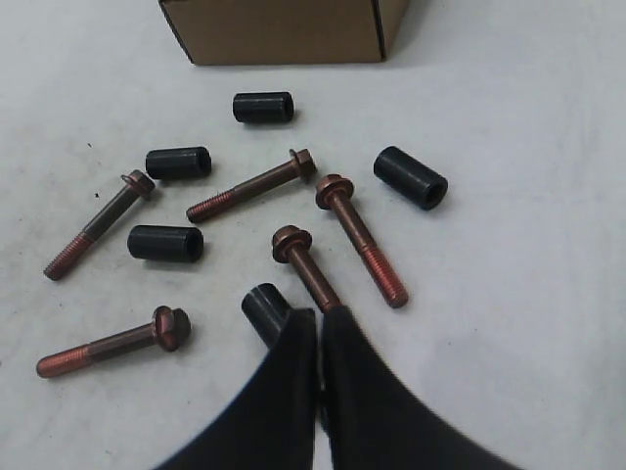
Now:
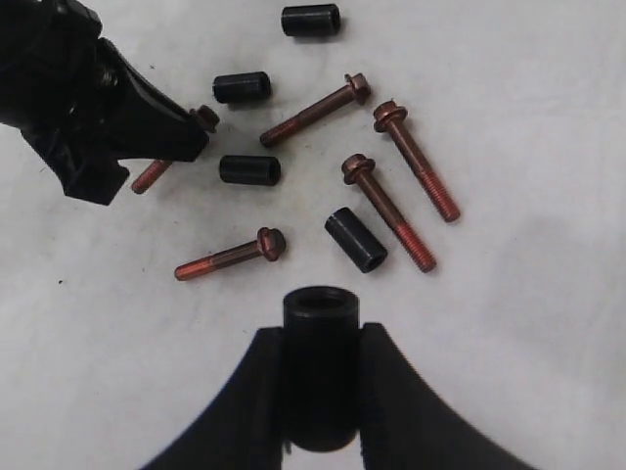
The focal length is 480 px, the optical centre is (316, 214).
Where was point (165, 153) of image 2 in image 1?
moved
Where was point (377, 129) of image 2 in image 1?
[319, 205]
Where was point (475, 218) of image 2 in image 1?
[425, 305]
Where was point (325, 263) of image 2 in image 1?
[236, 359]
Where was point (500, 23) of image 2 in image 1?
[453, 118]
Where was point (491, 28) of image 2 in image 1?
[444, 122]
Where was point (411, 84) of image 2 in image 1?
[360, 167]
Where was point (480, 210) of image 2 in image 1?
[434, 297]
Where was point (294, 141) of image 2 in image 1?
[226, 218]
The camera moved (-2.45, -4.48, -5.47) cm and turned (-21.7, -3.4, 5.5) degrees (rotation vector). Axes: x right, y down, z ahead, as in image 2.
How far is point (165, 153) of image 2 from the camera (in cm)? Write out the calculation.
In image 1: it moved, so can't triangulate
Depth ≈ 26.9 cm
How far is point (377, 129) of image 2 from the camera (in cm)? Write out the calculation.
In image 1: (319, 205)
Lens distortion: small
Without the rotation = (319, 205) rotated by (21.7, 3.4, -5.5) degrees = (339, 11)
Disparity in y = 11 - 129 = -118 px
Pixels from centre = 11 - 214 = -203 px
Depth = (focal length × move down - pixels from centre × move ahead) / disparity = (480 × (-4.48) - (-203) × (-5.47)) / (-118) = (-2150.4 - 1110.41) / (-118) = -3260.81 / (-118) = 27.6 cm
